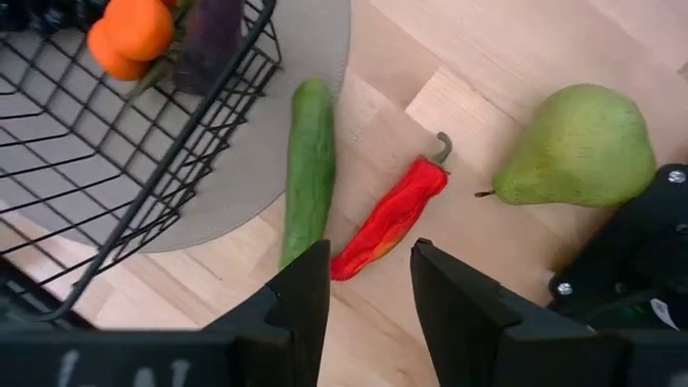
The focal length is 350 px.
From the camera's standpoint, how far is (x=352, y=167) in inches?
11.32

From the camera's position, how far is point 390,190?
267mm

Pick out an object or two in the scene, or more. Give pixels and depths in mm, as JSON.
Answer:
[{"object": "cucumber", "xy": [309, 167], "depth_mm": 252}, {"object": "chili", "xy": [389, 218], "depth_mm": 254}]

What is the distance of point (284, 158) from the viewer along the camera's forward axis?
0.291 meters

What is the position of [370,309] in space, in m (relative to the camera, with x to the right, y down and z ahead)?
(0.021, 0.102, 0.300)

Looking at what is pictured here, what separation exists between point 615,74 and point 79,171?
454 mm

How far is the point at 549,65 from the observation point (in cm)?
26.3

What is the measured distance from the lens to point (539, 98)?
0.876ft

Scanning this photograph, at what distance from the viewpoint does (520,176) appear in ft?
0.777

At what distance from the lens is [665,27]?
0.253m

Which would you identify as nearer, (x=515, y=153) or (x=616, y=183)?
(x=616, y=183)

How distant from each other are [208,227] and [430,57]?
235 millimetres

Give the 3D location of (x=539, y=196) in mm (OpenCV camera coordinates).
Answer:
(133, 3, 238)

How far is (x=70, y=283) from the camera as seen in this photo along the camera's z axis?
0.330 m

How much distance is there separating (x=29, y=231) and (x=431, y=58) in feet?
1.306

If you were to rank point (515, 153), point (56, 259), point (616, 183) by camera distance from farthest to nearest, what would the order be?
point (56, 259) → point (515, 153) → point (616, 183)

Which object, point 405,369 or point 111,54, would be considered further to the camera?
point 405,369

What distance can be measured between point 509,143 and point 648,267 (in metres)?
0.122
